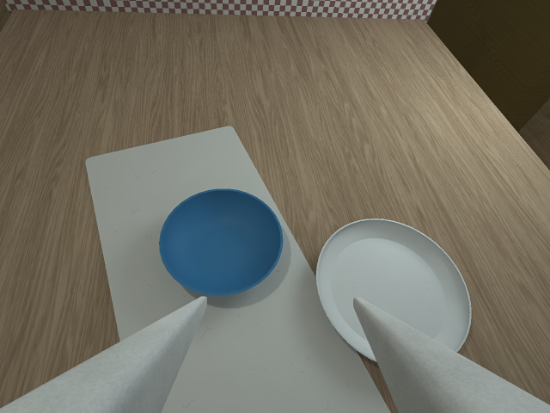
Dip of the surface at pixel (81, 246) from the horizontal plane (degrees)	0
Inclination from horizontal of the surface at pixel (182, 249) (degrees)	32
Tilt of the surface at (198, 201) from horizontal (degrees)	58
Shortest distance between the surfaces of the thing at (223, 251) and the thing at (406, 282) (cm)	4.7
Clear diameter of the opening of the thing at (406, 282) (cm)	18.3
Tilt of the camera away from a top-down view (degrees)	36
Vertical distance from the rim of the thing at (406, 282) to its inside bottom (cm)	1.6
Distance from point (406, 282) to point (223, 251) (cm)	23.6
